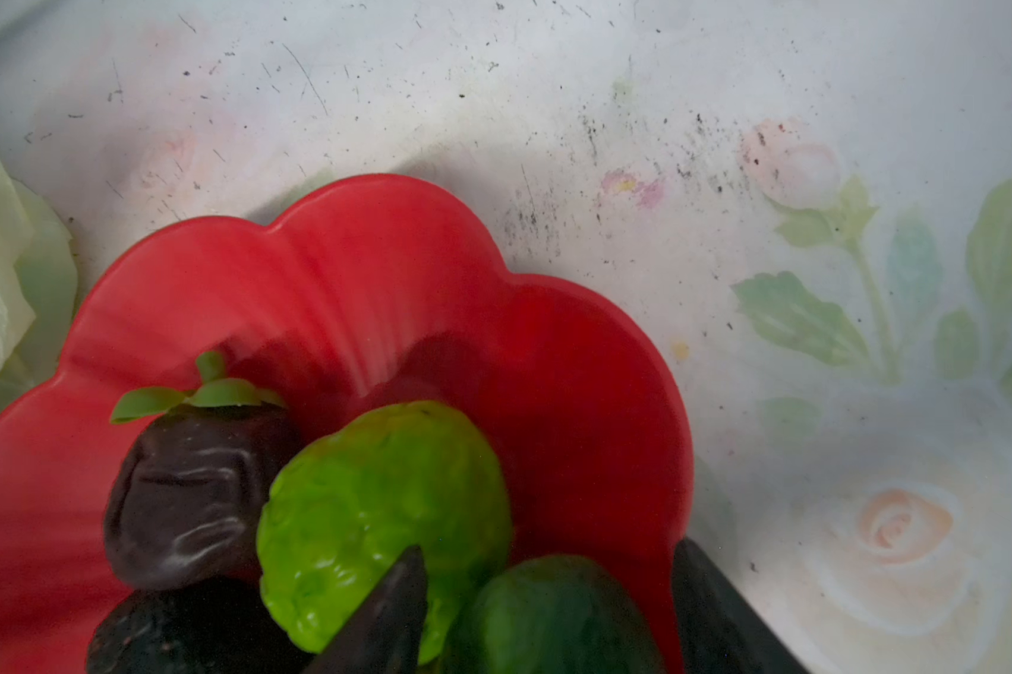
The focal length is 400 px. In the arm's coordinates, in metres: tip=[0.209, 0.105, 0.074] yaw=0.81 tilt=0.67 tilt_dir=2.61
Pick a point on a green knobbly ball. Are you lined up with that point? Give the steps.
Green knobbly ball: pixel (378, 503)
Where the gripper would land if it went straight down: (564, 511)
Error right in the image ≈ -0.046 m
Error up in the image ≈ 0.010 m
Image right, in the arm's axes = (cos(yaw), sin(yaw)) = (cos(0.81), sin(0.81)) = (0.689, 0.724)
Image up, in the arm's axes = (-sin(yaw), cos(yaw)) = (-0.724, 0.689)
Move = error right × image right + error up × image up = -0.046 × (0.689, 0.724) + 0.010 × (-0.724, 0.689) = (-0.039, -0.026) m
Target = tip + move = (0.209, 0.105) + (-0.039, -0.026) = (0.170, 0.079) m
Length of the move = √((-0.039)² + (-0.026)²) = 0.047 m
Lined up (within 0.02 m)? 0.047 ≥ 0.02, so no
